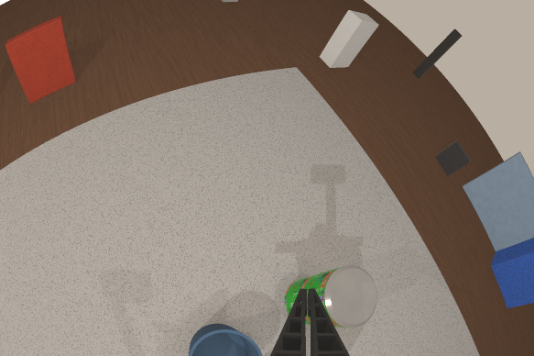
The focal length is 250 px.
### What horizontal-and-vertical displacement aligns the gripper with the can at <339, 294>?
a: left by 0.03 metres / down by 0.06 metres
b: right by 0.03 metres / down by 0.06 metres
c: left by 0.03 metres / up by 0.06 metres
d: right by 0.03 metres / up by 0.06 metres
b

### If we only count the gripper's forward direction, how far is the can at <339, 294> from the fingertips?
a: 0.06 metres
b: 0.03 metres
a

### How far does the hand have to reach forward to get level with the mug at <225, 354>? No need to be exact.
0.04 metres

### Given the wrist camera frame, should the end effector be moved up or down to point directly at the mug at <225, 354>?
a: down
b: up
a

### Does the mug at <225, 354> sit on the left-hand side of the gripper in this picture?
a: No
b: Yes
b

